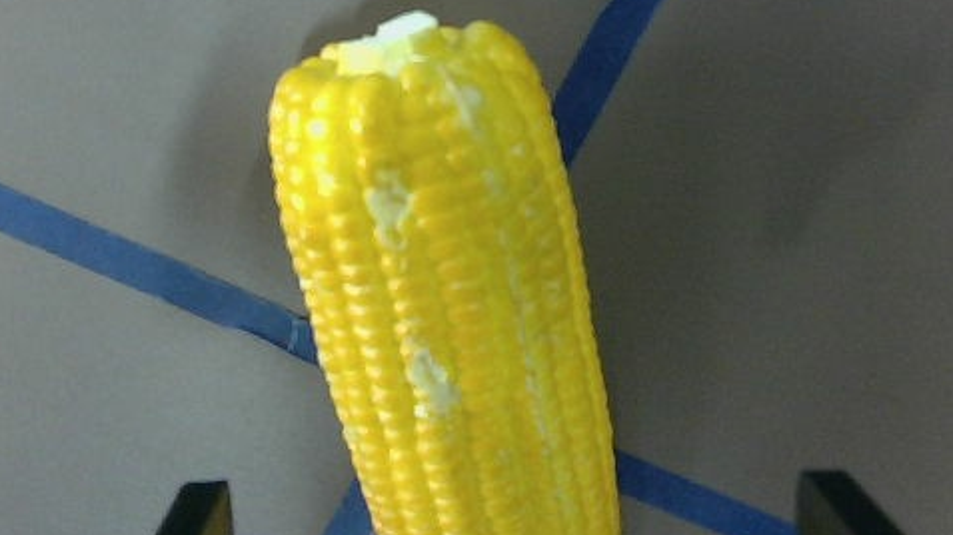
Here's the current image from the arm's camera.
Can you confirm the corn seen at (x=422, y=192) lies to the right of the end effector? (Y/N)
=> N
